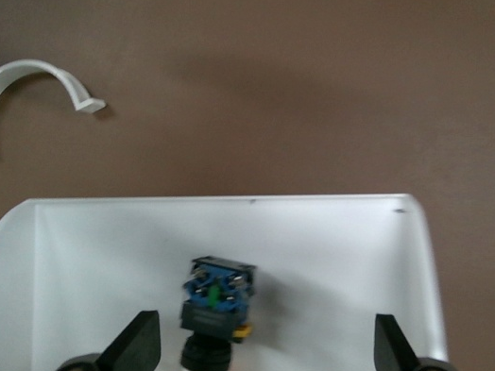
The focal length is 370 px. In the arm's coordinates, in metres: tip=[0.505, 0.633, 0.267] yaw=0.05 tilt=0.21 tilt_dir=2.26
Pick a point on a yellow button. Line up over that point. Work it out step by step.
Yellow button: pixel (209, 337)
Spot straight below the gripper: (289, 286)
Gap right in the picture: about -0.045 m
Gap up in the picture: about -0.026 m
Picture right, in the arm's axes = (cos(yaw), sin(yaw)) = (cos(0.05), sin(0.05)) = (0.999, 0.050)
Picture up, in the arm's axes = (-sin(yaw), cos(yaw)) = (-0.050, 0.999)
Move = gap right * picture right + gap up * picture up = -0.045 * (0.999, 0.050) + (-0.026) * (-0.050, 0.999) = (-0.044, -0.028) m
Goal = tip + move = (0.505, 0.633) + (-0.044, -0.028) = (0.461, 0.605) m
Length of the move = sqrt((-0.044)^2 + (-0.028)^2) = 0.052 m
Lined up to begin with (within 0.02 m)? 0.052 >= 0.02, so no
